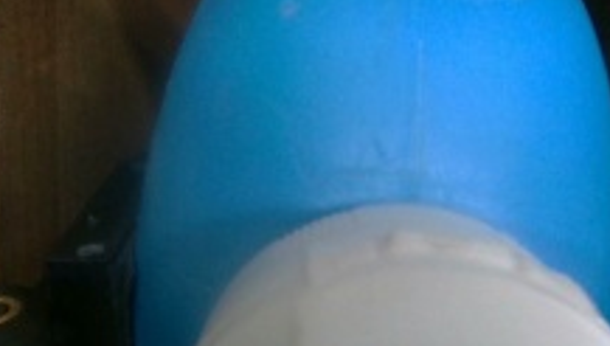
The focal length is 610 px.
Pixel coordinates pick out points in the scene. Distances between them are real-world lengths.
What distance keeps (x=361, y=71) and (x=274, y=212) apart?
19 millimetres

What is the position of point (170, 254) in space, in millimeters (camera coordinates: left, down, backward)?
(17, 10, -76)

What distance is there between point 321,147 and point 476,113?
19mm

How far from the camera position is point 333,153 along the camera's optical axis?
0.232ft

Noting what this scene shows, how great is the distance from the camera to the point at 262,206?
7.2 cm

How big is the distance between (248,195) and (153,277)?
1.7 cm

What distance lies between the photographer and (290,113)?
7.2 cm

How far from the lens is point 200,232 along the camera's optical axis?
0.244ft

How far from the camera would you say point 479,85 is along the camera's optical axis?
73mm

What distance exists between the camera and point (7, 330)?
0.220 feet

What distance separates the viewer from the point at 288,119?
0.072 metres

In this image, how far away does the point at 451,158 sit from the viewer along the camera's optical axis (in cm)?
7.1

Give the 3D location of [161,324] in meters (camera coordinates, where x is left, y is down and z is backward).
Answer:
(0.018, 0.019, -0.077)

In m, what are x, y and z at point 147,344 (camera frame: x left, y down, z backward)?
(0.020, 0.022, -0.079)

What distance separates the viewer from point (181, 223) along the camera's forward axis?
0.248 ft
